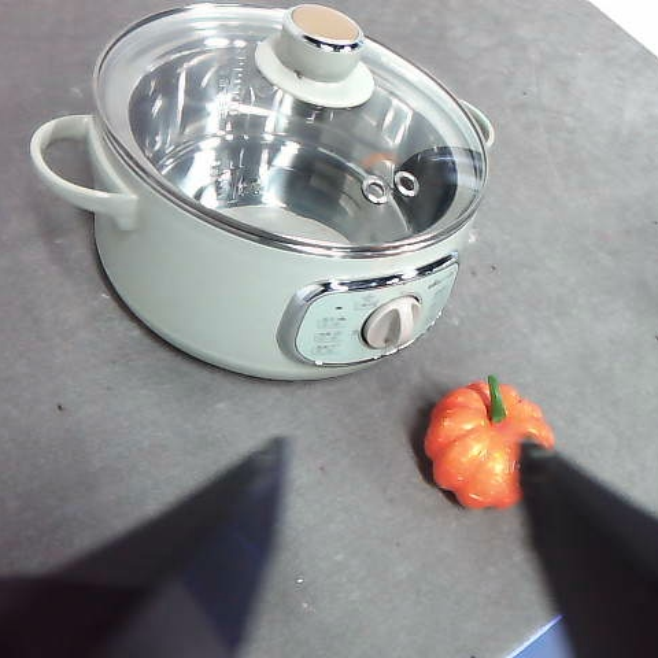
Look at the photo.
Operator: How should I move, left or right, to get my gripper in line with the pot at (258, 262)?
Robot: left
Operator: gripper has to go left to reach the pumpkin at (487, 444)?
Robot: No
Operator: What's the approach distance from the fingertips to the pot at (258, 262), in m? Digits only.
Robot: 0.200
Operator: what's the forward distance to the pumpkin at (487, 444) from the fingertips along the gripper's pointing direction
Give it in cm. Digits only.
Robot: 21.9
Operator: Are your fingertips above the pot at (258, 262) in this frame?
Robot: No
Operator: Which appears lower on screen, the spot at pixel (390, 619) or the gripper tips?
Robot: The spot at pixel (390, 619)
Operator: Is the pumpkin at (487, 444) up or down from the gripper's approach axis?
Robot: down
